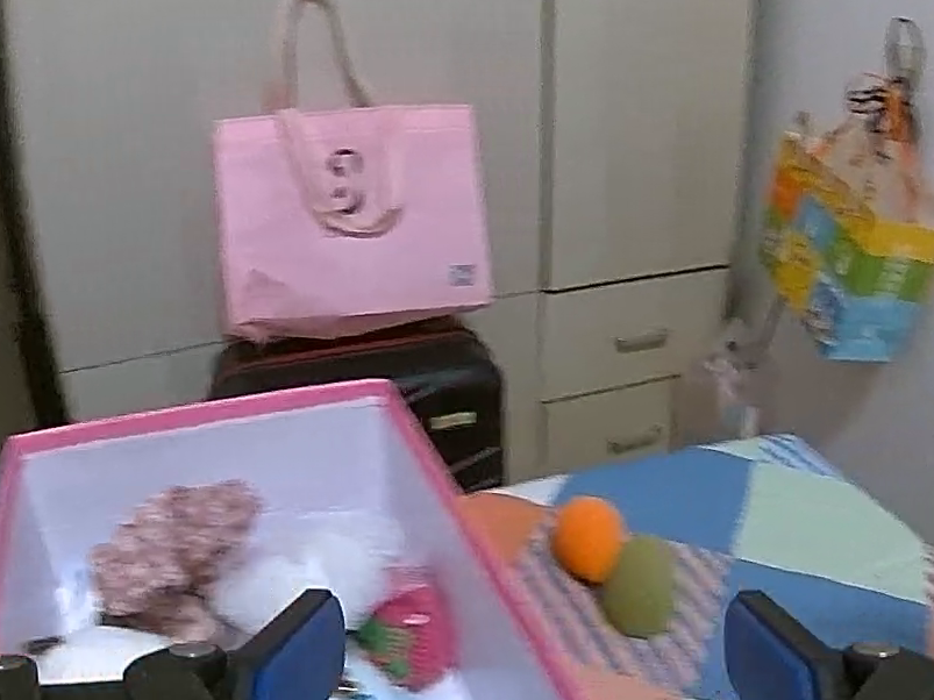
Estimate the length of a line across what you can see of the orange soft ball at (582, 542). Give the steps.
Physical size ≈ 4.6 cm
Edges: (569, 575), (601, 500)
Size in pixels = √((601 - 569)² + (575 - 500)²) = 82 px
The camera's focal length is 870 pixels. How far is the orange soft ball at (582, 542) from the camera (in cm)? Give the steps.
Distance = focal length · physical size / size in pixels = 870 · 4.6 / 82 = 48.8 cm
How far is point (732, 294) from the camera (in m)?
1.44
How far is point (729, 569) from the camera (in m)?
0.50
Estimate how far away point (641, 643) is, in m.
0.44
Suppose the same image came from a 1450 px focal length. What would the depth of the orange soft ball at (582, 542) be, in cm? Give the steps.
Distance = focal length · physical size / size in pixels = 1450 · 4.6 / 82 = 81.3 cm
